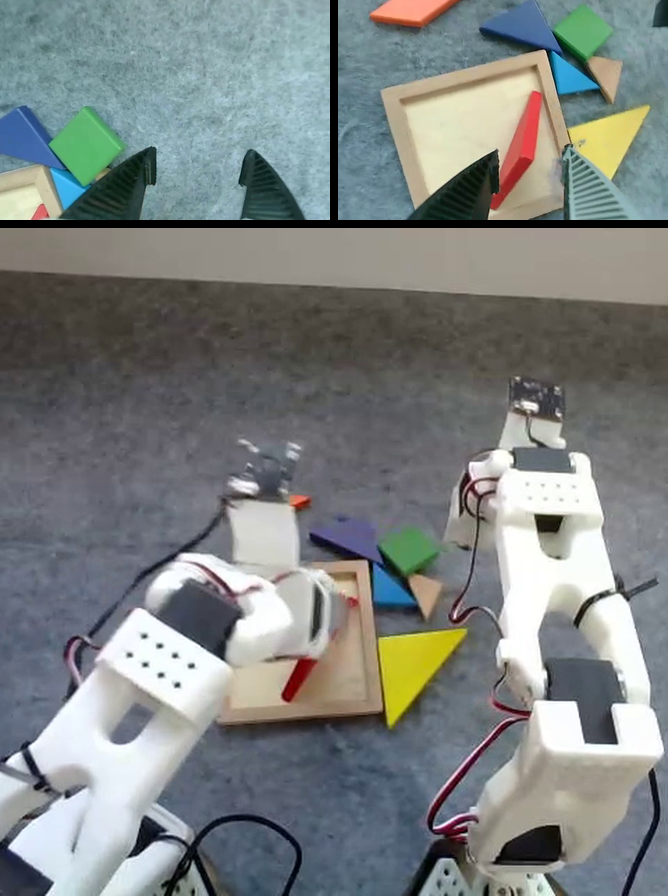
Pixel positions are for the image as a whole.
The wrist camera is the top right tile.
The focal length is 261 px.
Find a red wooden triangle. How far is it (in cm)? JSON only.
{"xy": [522, 143], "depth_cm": 15.5}
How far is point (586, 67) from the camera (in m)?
0.209
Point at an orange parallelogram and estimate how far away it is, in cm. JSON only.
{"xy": [421, 1], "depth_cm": 18.3}
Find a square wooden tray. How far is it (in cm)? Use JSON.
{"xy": [395, 120], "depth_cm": 17.9}
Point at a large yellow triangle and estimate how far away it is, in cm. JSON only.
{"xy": [609, 137], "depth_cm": 20.2}
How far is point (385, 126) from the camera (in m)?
0.185
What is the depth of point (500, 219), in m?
0.190
